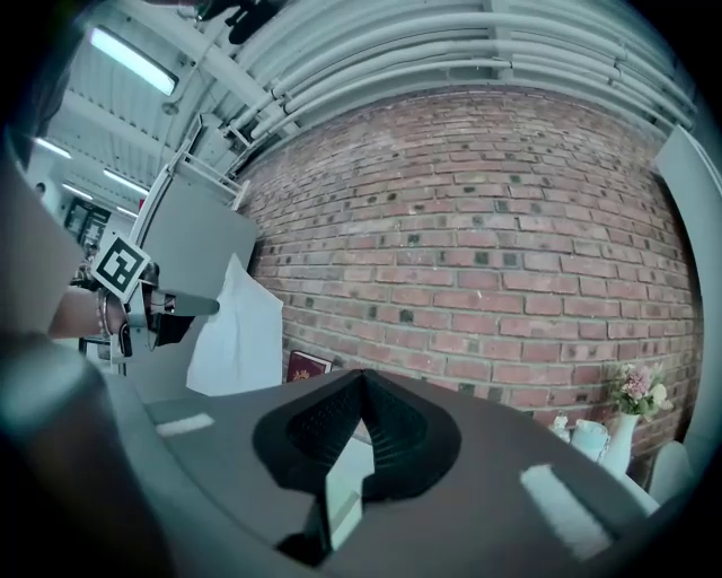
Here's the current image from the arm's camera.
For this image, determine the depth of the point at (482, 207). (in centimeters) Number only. 42
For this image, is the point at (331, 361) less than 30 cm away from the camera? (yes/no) No.
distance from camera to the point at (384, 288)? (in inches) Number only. 20
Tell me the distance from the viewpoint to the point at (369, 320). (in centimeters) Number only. 50
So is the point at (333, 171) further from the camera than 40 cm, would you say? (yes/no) Yes.
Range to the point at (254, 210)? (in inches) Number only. 41
